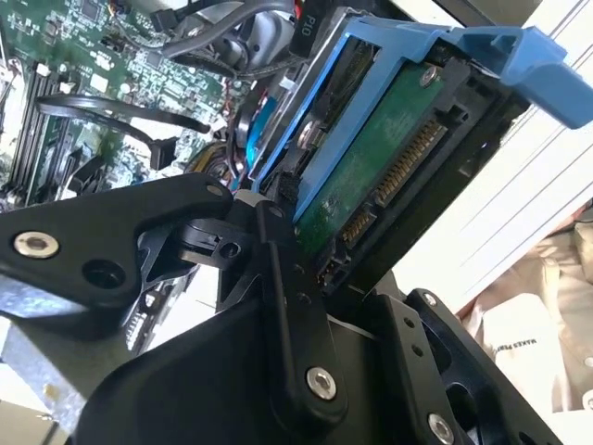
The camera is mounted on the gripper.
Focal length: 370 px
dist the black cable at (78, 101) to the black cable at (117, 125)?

36 millimeters.

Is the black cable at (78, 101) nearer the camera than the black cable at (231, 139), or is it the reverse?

The black cable at (78, 101).

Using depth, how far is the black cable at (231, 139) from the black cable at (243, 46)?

90 millimeters.

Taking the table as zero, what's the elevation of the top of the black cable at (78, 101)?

129 millimeters.

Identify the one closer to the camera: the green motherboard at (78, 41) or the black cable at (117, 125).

The black cable.

